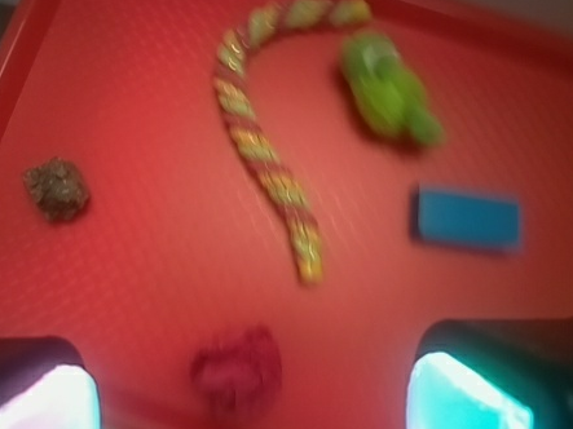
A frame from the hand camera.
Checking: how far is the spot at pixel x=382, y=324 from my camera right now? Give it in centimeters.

25

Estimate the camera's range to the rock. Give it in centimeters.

23

